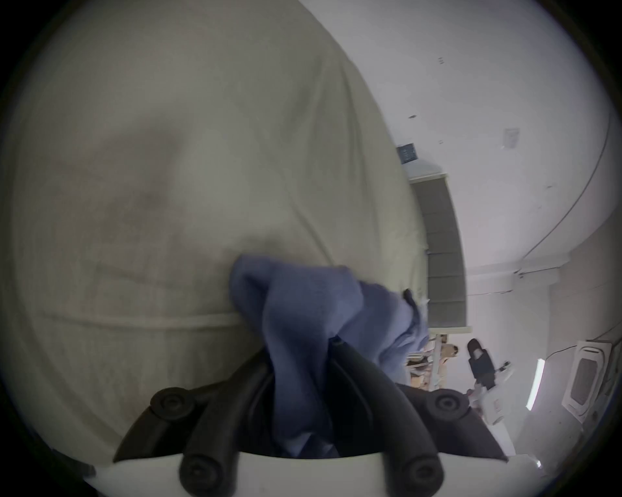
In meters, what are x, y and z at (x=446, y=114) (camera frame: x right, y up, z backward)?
(0.836, 0.834, -0.736)

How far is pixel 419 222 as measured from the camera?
1.020m

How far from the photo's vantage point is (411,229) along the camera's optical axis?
27.12 inches

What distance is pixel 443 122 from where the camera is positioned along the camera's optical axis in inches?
31.40

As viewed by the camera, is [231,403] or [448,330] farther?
[448,330]

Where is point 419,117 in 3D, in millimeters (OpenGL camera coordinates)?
(676, 816, -831)

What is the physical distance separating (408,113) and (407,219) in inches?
30.81

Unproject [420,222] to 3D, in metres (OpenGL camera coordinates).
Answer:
(0.722, 0.169, -1.075)

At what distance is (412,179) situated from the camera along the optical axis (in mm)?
1351

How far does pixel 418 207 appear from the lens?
3.883 ft

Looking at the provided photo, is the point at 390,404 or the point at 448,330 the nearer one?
the point at 390,404

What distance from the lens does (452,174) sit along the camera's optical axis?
1199mm

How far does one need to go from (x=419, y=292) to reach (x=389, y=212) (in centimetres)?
63.6

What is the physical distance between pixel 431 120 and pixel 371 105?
0.689m

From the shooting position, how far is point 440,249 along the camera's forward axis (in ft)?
3.399

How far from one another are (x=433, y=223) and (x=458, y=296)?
0.525 metres

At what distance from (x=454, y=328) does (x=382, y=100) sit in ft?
4.612

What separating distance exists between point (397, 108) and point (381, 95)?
133mm

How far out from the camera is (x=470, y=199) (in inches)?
55.49

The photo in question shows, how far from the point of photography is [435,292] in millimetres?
970
